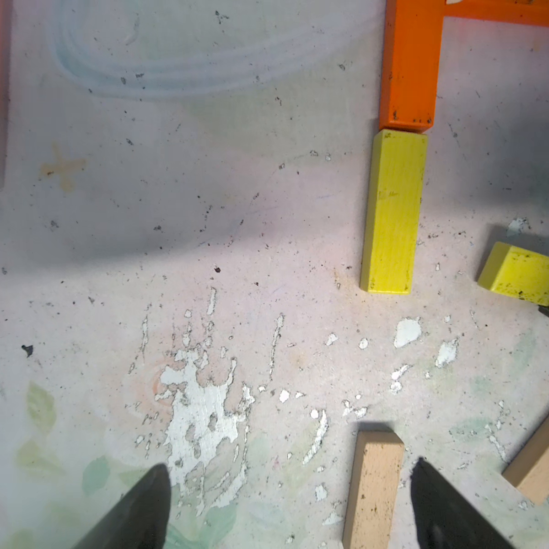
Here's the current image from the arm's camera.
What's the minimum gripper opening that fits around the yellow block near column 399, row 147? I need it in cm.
3.2 cm
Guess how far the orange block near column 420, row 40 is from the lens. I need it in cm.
17.2 cm
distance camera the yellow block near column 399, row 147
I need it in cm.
17.8 cm
